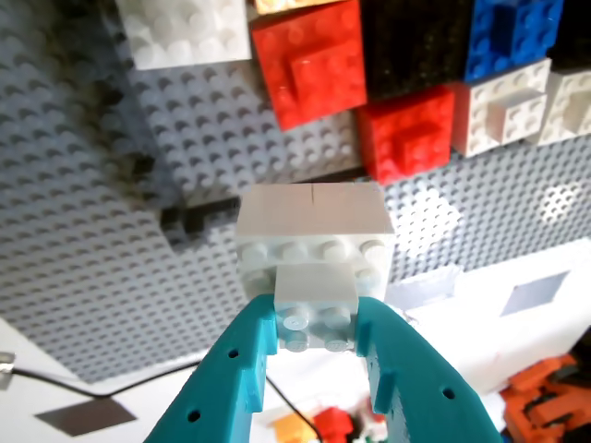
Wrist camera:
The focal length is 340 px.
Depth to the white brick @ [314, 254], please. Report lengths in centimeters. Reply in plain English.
Somewhere near 11.6 centimetres.
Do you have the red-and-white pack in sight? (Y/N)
N
